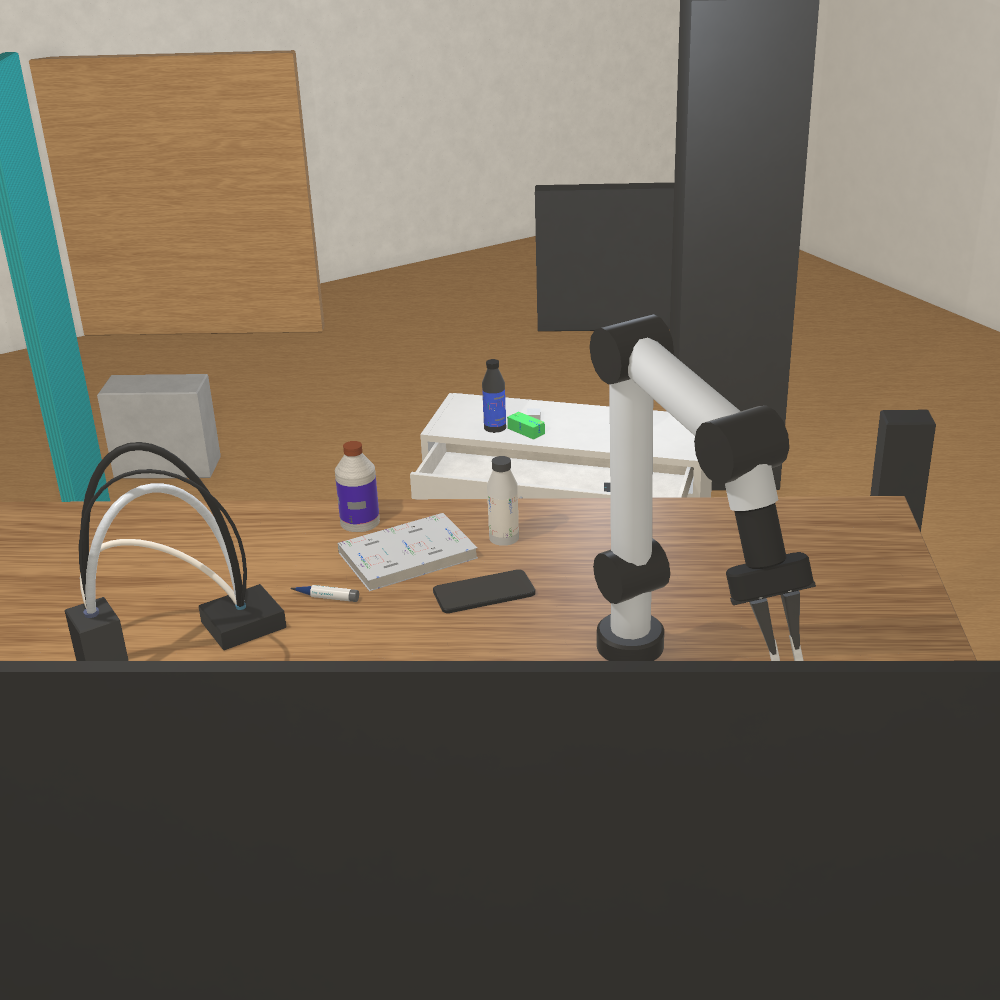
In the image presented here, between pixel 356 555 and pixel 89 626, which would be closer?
pixel 89 626

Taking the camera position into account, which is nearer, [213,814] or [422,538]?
[213,814]

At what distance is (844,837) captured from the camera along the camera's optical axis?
1532 mm

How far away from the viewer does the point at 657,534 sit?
7.065ft

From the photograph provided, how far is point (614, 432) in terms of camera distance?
171.0 centimetres

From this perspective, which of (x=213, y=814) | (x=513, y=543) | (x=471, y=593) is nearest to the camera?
(x=213, y=814)

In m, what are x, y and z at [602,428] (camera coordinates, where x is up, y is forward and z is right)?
(0.169, 3.164, 0.242)

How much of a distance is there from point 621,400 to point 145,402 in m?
2.46

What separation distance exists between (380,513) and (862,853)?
1.01 m

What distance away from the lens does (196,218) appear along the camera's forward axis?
4702 millimetres

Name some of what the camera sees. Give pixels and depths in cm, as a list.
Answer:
- phone [483,591]: 201.2 cm
- marker [329,592]: 201.2 cm

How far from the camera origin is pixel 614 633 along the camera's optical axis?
1.86m

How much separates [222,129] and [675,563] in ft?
10.05

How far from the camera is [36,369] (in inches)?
130.71

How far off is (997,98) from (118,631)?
371.6 cm

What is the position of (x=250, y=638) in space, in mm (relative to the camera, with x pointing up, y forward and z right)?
(-200, 1932, -360)

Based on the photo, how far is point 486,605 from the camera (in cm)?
199.1

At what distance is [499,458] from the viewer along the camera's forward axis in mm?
2096
